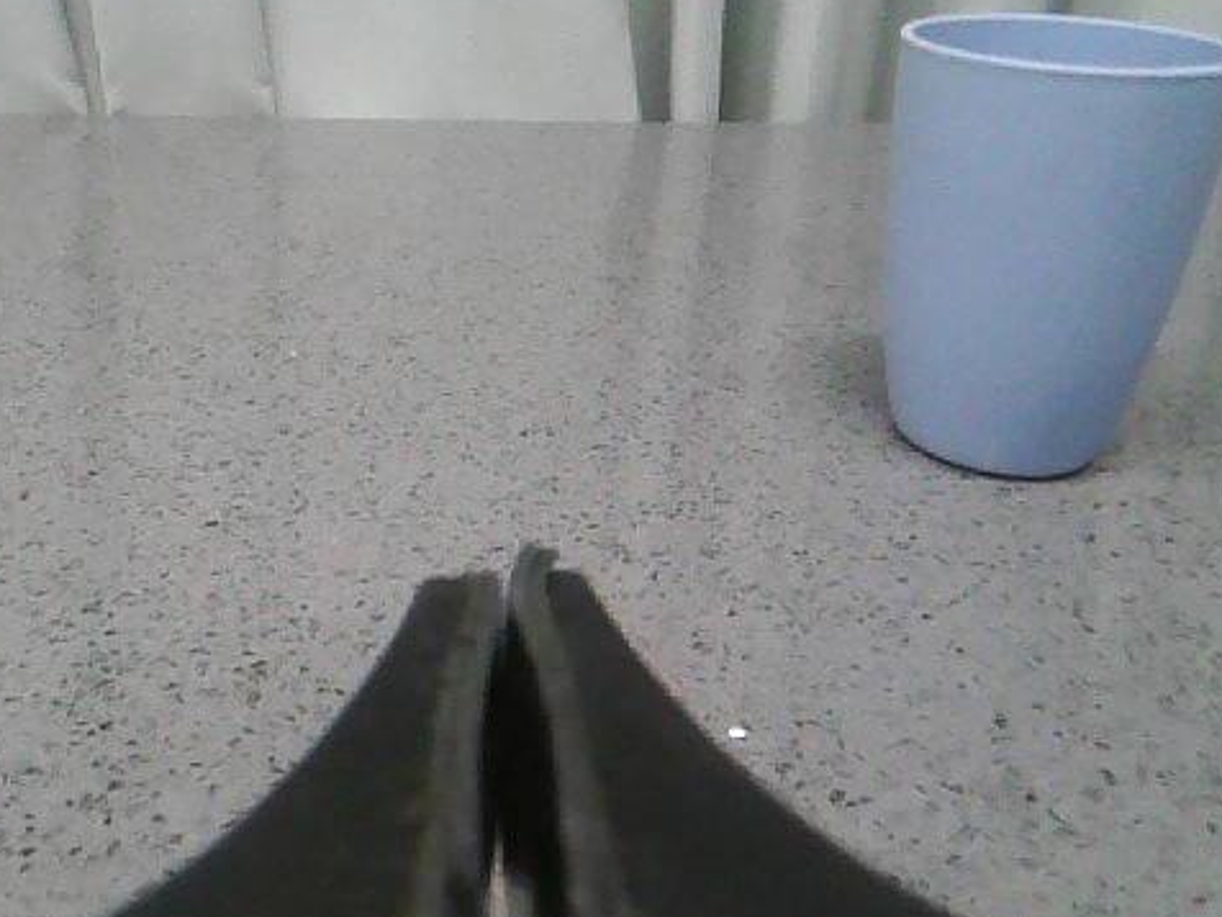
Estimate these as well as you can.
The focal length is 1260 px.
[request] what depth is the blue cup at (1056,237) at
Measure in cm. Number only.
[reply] 28.6
